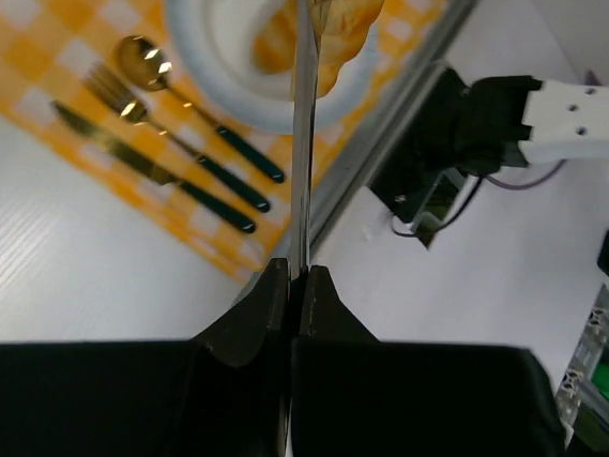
### Tell me how far it is between the surface at (x=608, y=401) and the surface at (x=130, y=398). Measure in inches.
~36.8 inches.

### Given the surface at (x=608, y=401) and the surface at (x=565, y=141), return the one farther from the camera.
The surface at (x=608, y=401).

### I want to know how far the surface at (x=130, y=398) is from the camera. Measure in inches.
~1.3 inches.

### From the camera's point of view, is the surface at (x=272, y=126) more than 6 inches away? (Y/N)
Y.

### Give the 3D distance separating the surface at (x=318, y=156) and the surface at (x=272, y=126). Measure in inches.
~2.6 inches.

### In this photo, does the surface at (x=608, y=14) lie less than 9 inches from the point the shot was taken from? (Y/N)
N.

